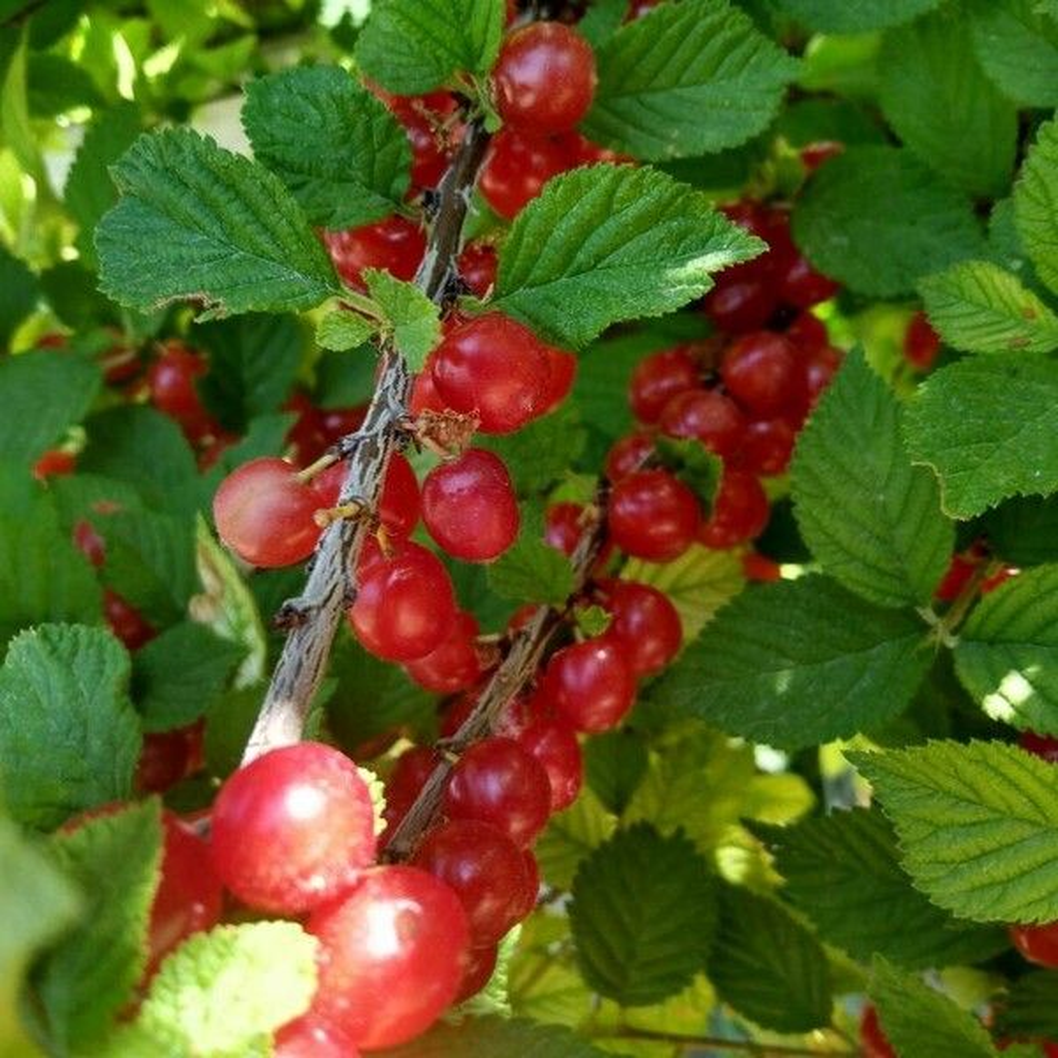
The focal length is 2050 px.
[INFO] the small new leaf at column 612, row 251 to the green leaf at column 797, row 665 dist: 9 cm
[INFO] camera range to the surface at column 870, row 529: 31 cm
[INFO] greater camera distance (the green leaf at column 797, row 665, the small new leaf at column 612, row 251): the green leaf
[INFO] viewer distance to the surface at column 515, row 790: 27 cm
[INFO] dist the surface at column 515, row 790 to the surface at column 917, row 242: 14 cm
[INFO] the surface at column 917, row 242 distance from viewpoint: 35 cm
